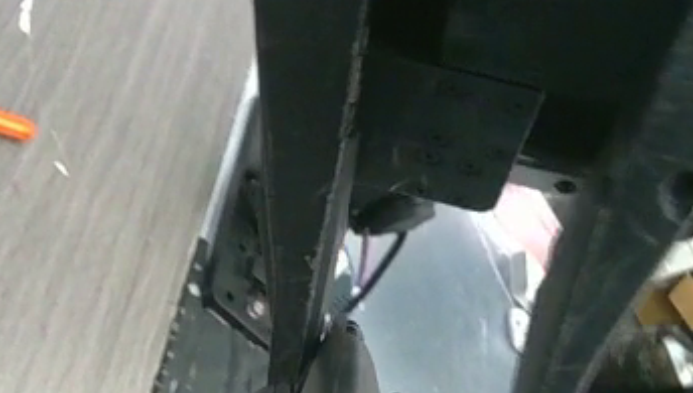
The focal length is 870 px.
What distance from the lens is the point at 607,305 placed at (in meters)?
0.164

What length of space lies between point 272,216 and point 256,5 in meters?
0.039

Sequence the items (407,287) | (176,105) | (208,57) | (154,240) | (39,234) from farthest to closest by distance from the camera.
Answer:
(407,287) → (208,57) → (176,105) → (154,240) → (39,234)

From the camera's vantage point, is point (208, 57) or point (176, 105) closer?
point (176, 105)

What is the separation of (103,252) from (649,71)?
0.360 metres

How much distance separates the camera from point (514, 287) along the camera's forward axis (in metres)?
0.928

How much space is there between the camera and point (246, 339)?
532 mm

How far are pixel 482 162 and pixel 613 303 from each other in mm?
50

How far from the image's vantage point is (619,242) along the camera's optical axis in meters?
0.162

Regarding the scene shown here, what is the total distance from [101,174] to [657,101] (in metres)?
0.381

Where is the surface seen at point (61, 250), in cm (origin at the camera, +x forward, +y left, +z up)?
(43.7, 14.3, -2.8)

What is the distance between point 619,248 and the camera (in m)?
0.162

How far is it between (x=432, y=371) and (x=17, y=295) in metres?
0.402

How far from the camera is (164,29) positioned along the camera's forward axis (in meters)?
0.589

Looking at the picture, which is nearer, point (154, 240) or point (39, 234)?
point (39, 234)

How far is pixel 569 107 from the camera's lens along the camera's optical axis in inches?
7.11

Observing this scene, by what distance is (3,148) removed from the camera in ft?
1.416

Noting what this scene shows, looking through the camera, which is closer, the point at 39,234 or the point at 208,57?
the point at 39,234

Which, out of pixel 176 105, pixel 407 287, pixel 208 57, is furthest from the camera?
pixel 407 287

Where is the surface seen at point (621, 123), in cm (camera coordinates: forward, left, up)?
(16.4, -5.1, 1.3)

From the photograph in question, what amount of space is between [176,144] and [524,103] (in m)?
0.397

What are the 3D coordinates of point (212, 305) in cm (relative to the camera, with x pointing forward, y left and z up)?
(51.2, 7.9, -6.5)

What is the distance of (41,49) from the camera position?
48.1 cm
